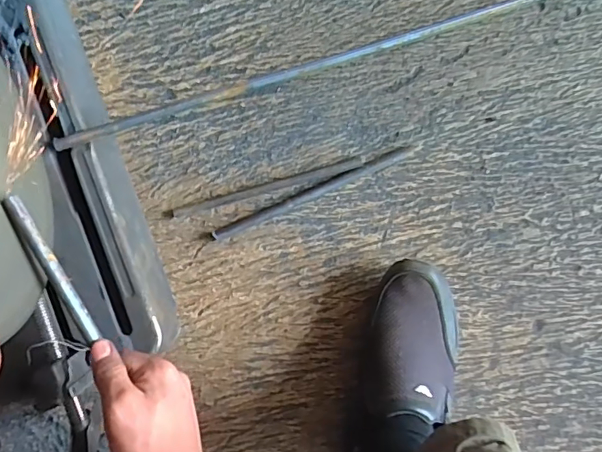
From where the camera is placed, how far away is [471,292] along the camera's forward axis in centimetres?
56.1

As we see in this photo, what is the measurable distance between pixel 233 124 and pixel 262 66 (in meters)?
0.075

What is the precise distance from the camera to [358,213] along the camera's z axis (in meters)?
0.557

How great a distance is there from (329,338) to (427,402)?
5.02 inches

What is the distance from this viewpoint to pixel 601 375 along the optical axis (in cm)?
56.2

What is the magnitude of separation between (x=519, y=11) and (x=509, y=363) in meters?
0.407

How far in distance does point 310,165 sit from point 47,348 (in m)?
0.329

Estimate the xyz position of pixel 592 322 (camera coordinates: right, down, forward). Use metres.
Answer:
(0.334, 0.110, 0.563)

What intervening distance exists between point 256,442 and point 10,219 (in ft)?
1.212

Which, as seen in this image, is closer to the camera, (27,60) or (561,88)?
(27,60)

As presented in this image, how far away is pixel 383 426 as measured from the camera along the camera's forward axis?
18.18 inches

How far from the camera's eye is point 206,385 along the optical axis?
1.812 ft

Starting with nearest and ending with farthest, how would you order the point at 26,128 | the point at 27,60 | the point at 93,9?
the point at 26,128, the point at 27,60, the point at 93,9

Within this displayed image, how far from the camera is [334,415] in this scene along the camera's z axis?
0.560 metres

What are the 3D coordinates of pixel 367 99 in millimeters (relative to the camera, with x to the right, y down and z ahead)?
(76, -146, 556)

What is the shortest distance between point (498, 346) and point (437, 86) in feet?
1.014

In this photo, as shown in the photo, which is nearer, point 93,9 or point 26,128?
point 26,128

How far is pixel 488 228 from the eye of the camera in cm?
56.0

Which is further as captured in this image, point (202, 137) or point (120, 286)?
point (202, 137)

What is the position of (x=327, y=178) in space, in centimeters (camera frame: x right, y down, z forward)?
(3.0, -5.4, 55.0)

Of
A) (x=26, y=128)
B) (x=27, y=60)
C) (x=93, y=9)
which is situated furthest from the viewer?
(x=93, y=9)

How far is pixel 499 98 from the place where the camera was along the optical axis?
560 mm

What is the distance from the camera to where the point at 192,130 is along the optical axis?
1.802ft
